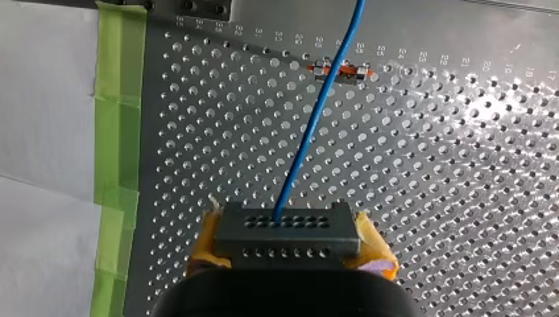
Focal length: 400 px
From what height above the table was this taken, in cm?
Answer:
About 40.7 cm.
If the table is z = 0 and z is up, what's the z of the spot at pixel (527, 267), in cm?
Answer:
About 0.0 cm.
